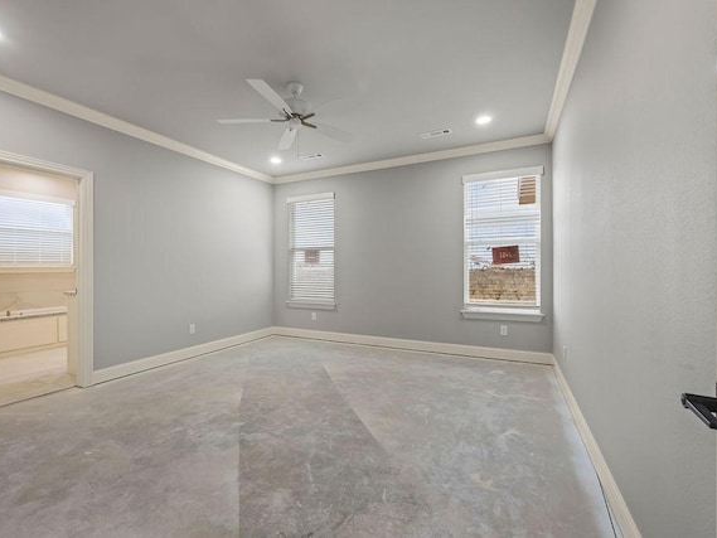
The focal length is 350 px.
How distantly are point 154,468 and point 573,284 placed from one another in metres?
3.19

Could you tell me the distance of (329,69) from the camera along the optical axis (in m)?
2.83

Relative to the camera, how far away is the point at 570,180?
2.93 meters

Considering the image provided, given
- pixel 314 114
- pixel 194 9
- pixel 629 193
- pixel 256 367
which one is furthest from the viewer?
pixel 256 367

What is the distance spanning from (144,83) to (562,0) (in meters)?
3.21

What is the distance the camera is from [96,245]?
11.6 feet

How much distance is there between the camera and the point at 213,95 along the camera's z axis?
3.20 m

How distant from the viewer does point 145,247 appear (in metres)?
4.04

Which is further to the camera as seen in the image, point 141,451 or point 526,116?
point 526,116

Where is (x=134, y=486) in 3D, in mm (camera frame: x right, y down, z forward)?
(-1229, 1192, 1891)

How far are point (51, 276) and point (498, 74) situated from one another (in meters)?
6.99

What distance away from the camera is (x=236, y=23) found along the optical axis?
2.30 meters

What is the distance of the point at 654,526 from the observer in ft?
4.16

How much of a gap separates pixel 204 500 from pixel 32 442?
1562 millimetres

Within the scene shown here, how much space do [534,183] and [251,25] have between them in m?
3.58

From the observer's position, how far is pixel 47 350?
511 centimetres

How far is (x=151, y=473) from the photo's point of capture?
2.02 m

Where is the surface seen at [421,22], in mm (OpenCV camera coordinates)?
(411, -1623, 2314)

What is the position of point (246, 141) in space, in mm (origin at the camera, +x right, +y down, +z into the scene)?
(-1401, -1582, 4331)

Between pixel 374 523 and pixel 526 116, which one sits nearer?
pixel 374 523

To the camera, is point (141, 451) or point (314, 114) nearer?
point (141, 451)

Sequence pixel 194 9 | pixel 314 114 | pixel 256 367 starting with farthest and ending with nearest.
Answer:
pixel 256 367 → pixel 314 114 → pixel 194 9

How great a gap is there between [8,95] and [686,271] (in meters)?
4.63
